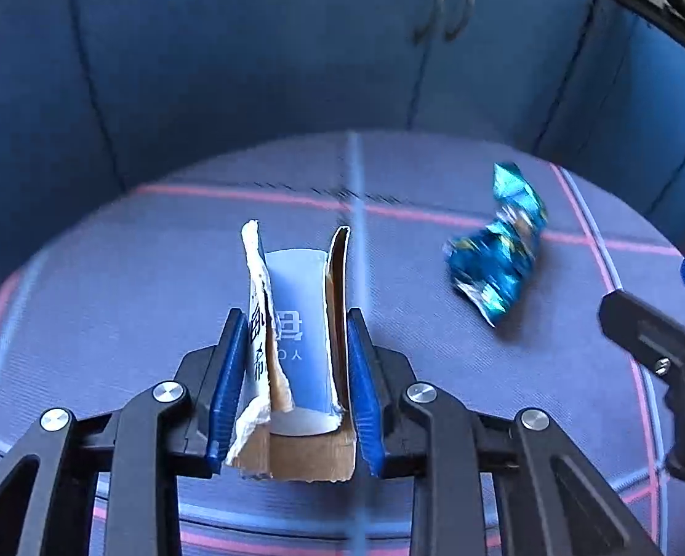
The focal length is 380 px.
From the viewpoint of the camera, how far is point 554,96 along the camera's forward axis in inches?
33.66

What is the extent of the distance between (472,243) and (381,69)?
292 mm

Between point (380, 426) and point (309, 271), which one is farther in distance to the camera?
point (309, 271)

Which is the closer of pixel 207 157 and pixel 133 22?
pixel 133 22

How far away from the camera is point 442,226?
0.200 m

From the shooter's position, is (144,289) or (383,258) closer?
(144,289)

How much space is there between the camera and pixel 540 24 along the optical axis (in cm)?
52.6

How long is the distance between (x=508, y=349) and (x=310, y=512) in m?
0.111

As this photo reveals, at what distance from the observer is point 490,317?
0.160 m

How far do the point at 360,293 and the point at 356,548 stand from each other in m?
0.107

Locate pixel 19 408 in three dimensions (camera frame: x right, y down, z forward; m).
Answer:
(-0.130, 0.061, 0.108)

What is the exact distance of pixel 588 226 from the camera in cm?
22.3

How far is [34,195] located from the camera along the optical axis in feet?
0.708

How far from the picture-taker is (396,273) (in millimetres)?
178

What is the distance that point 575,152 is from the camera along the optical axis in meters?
1.236

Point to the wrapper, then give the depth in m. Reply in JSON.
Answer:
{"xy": [500, 256], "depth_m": 0.167}

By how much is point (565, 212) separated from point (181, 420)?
25.3cm

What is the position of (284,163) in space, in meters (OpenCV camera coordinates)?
(-0.032, -0.065, 0.208)
